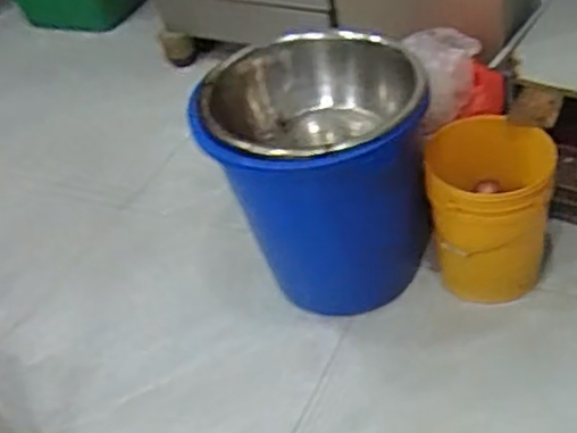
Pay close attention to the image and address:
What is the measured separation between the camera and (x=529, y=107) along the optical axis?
1843mm

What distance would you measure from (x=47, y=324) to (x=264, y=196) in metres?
0.78

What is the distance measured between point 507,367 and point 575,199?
56.1cm

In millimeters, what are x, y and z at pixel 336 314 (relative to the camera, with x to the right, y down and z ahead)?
(123, 247, 1878)

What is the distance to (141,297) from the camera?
2133 mm

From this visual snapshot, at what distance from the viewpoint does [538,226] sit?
159.8cm

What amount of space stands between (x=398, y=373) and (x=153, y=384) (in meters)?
0.60

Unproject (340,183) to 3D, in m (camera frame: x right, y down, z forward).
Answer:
(0.109, -0.067, 1.539)

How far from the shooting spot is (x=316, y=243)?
1.70m

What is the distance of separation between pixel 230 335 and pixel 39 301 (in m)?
0.55

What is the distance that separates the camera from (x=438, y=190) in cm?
164.3

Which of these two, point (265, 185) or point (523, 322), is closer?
point (265, 185)

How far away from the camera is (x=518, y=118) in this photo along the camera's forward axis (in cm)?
183.4

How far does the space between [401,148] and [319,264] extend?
13.25 inches

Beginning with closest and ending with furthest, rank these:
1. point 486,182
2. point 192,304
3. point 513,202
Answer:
point 513,202 < point 486,182 < point 192,304

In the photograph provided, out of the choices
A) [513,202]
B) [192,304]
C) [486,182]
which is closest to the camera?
[513,202]

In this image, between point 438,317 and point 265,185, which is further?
point 438,317

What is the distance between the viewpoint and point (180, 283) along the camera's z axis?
7.006 ft

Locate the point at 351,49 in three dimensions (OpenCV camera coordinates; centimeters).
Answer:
(15.9, -40.1, 183.6)

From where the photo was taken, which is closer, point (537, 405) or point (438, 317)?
point (537, 405)

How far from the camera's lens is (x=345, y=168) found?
60.06 inches

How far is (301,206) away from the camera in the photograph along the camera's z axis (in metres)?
1.61

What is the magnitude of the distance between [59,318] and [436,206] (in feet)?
3.45
